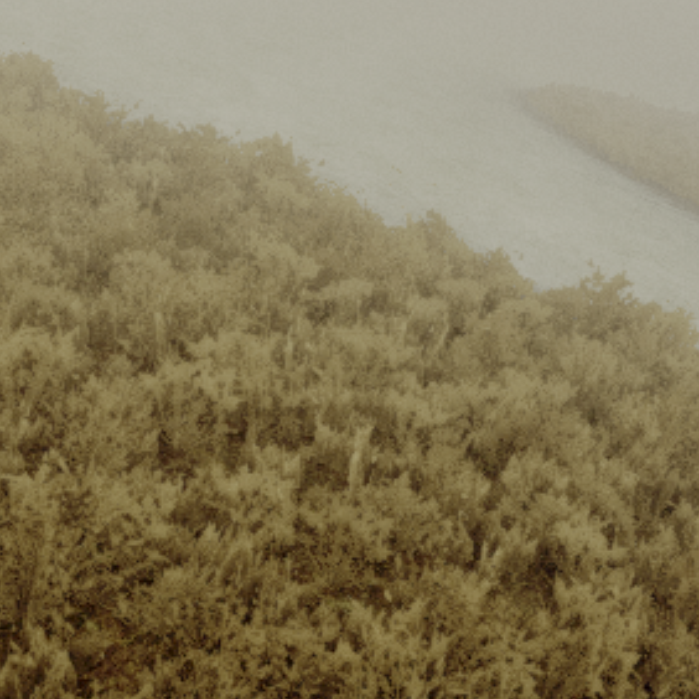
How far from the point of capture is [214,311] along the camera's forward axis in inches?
240

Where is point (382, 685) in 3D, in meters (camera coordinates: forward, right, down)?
(3.41, 0.16, 1.42)

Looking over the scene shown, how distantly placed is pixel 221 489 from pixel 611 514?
8.33 feet

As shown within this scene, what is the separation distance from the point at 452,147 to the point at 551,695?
13.6 metres

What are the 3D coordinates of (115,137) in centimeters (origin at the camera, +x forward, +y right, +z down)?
(885, -236, -223)

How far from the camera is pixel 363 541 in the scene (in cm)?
422

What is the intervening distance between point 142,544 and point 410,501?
1407 millimetres

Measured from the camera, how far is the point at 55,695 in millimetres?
3354

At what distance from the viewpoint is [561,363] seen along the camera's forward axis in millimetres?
6859

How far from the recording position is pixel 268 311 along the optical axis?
21.7 feet

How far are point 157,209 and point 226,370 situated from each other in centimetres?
393

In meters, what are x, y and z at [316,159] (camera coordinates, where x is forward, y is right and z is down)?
(12.47, -0.43, -2.93)

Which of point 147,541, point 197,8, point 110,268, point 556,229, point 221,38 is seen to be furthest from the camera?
point 197,8

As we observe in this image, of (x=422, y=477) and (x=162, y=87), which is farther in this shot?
(x=162, y=87)

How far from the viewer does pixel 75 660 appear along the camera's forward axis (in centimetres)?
363

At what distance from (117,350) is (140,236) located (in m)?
1.17

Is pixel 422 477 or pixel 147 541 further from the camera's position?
pixel 422 477

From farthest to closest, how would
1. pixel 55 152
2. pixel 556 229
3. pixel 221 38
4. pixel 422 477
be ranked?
pixel 221 38 > pixel 556 229 > pixel 55 152 > pixel 422 477

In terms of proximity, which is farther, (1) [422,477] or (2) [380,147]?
(2) [380,147]

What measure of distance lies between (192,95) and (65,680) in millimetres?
11979

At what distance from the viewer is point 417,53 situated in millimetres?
27711

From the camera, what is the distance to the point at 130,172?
8398mm

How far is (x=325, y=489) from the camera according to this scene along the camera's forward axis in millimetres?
4967
